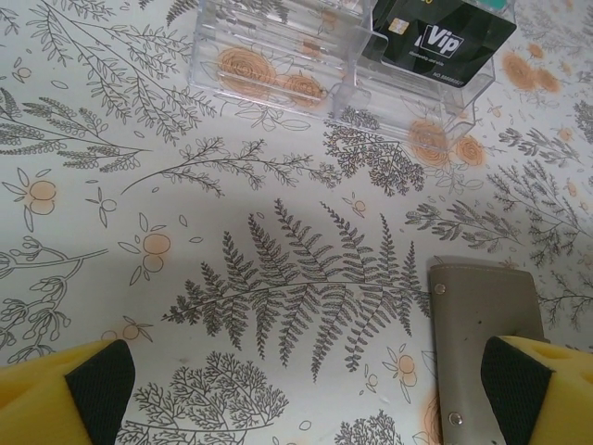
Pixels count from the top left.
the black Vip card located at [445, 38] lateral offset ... right by 9.5 centimeters
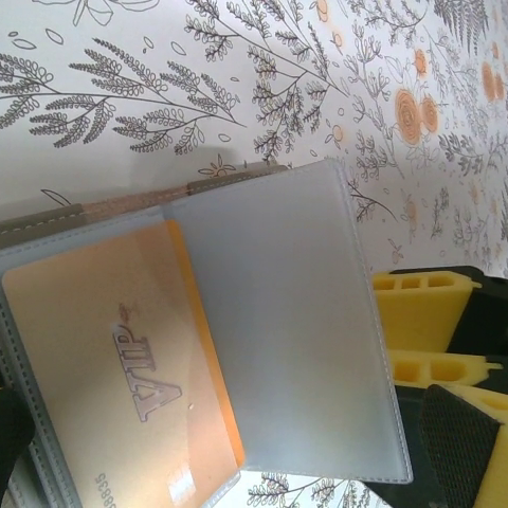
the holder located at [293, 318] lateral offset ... right by 2.1 centimeters
